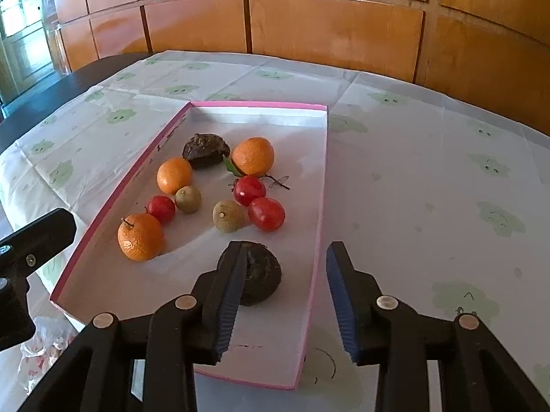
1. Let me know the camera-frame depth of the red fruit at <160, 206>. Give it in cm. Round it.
23
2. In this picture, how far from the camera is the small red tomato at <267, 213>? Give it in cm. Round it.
22
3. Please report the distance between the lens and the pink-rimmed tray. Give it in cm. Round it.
19
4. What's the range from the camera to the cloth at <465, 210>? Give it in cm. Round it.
25
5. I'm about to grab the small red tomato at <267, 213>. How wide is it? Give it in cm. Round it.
3
